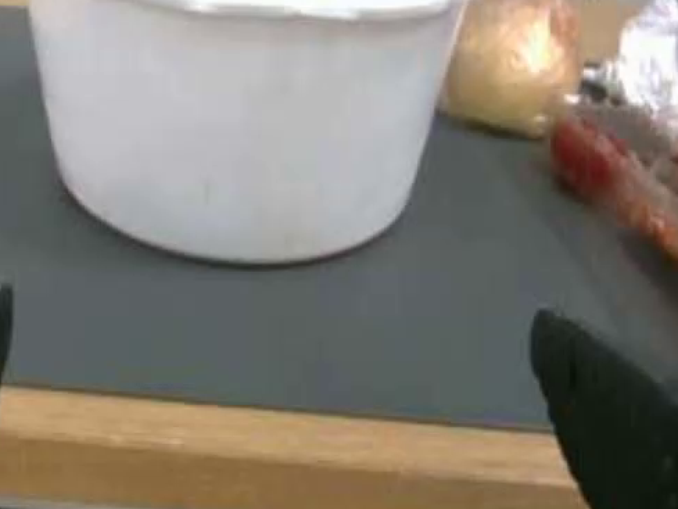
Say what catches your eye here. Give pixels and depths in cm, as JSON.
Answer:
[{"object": "white bowl", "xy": [244, 63], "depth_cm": 26.2}]

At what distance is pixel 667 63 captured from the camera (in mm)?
571

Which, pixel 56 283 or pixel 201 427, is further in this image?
pixel 56 283

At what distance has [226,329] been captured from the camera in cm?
27.4

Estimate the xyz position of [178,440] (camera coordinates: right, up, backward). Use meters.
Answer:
(-0.055, -0.048, -0.224)

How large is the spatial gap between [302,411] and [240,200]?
0.262ft

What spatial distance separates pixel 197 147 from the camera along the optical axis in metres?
0.278

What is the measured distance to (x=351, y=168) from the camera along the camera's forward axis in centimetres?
29.8

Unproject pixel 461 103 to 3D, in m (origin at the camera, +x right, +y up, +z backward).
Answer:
(0.077, 0.073, -0.470)

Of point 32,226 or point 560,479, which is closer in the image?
point 560,479

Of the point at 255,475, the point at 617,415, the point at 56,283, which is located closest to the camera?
the point at 617,415

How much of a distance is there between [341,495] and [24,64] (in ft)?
1.202

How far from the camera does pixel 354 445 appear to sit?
0.238 meters

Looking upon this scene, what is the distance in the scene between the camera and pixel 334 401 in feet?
0.830

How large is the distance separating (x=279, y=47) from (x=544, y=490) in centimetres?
15.2

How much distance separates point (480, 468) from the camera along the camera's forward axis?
9.52 inches

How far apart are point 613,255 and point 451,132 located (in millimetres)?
131

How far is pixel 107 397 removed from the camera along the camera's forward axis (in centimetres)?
23.4
